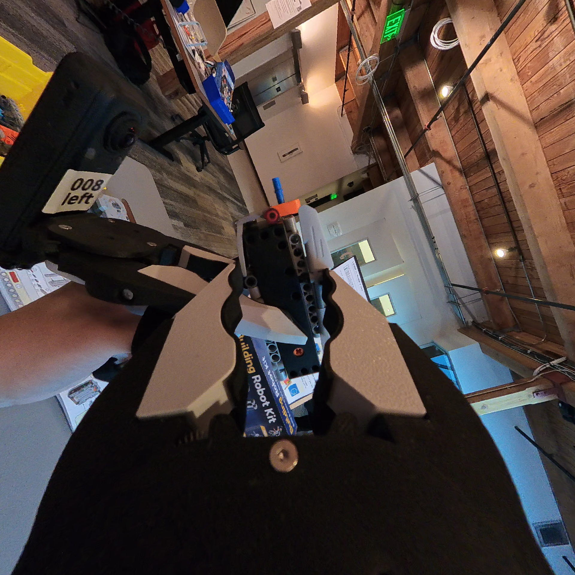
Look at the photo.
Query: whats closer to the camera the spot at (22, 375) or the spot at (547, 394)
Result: the spot at (22, 375)
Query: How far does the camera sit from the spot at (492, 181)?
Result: 317 cm
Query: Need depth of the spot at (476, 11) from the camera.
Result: 235 cm
